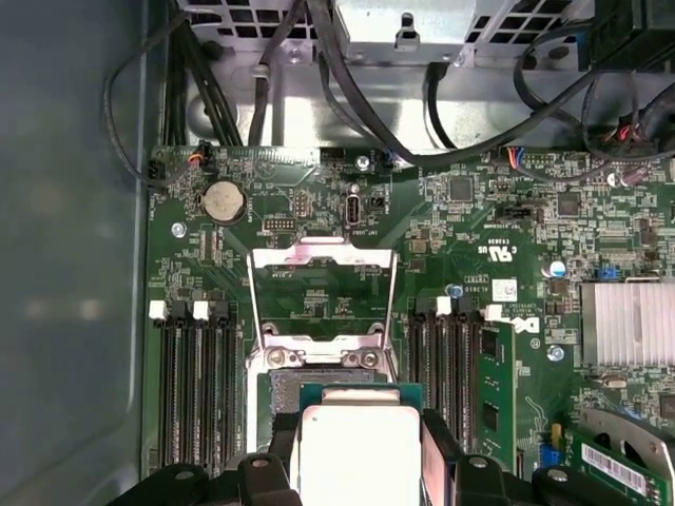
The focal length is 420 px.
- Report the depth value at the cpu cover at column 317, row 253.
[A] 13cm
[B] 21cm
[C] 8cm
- B
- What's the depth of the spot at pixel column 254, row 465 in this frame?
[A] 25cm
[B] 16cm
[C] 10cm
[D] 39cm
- C
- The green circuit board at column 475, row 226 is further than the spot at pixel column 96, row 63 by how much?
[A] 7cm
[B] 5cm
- B
